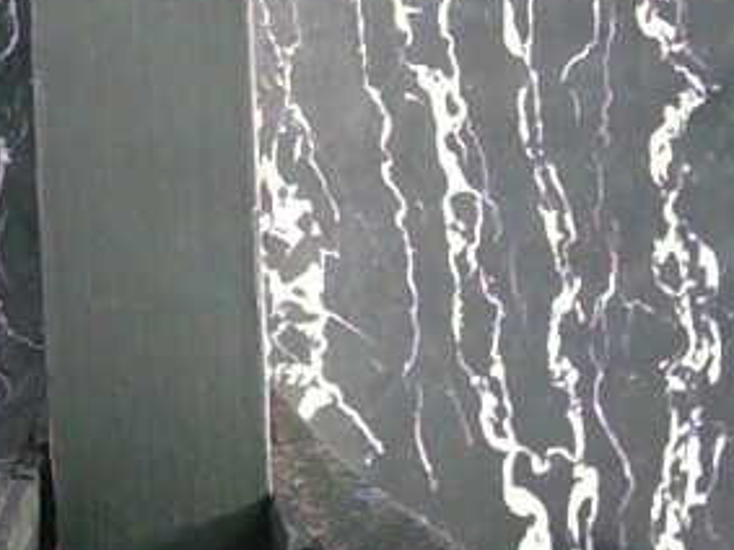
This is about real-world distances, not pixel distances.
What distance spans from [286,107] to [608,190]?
20.9cm

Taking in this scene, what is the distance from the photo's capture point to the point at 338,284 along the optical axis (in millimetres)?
511

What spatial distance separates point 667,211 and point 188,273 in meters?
0.580

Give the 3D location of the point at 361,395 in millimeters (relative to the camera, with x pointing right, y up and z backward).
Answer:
(-4, -55, -522)

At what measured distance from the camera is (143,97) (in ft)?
0.323

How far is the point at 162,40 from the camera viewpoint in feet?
0.323

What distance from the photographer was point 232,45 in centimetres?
10.0

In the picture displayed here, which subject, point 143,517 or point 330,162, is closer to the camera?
point 143,517

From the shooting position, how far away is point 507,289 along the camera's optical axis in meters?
0.577

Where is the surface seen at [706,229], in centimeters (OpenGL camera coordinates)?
(18.8, 2.6, -67.4)

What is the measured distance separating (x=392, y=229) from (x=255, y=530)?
428mm

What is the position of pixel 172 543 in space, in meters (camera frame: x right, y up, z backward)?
(-0.018, -0.024, -0.101)

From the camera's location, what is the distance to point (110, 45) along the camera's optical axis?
0.098 metres

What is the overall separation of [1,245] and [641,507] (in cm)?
39.8

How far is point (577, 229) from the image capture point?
0.606 m

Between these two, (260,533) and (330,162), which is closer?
(260,533)

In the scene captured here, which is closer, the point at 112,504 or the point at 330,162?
the point at 112,504

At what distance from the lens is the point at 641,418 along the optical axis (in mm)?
646

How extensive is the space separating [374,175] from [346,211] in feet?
0.076

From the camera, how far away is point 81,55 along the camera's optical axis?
0.098 m

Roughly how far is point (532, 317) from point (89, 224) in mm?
503
